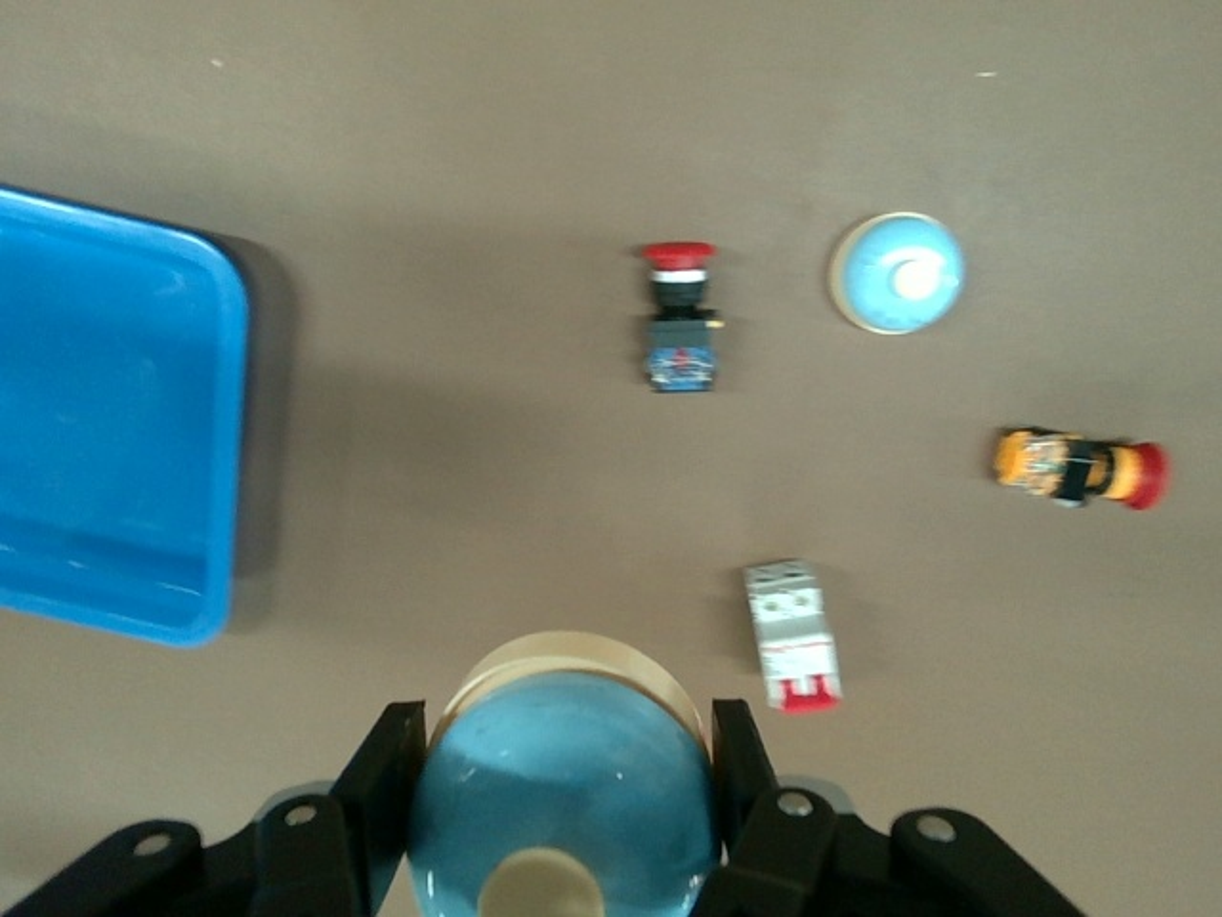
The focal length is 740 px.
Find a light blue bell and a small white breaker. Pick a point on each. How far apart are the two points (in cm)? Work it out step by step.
Light blue bell: at (566, 812), depth ≈ 12.3 cm
Small white breaker: at (791, 635), depth ≈ 41.1 cm
Offset in the image plane ≈ 11.3 cm
Depth offset = 41.1 − 12.3 = 28.8 cm
Straight-line distance = √(offset in the image plane² + depth offset²) = √(11.3² + 28.8²) = 30.9 cm
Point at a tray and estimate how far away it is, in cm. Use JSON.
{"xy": [220, 383], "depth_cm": 41.9}
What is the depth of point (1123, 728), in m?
0.48
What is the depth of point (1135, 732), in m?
0.48
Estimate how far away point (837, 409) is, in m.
0.43
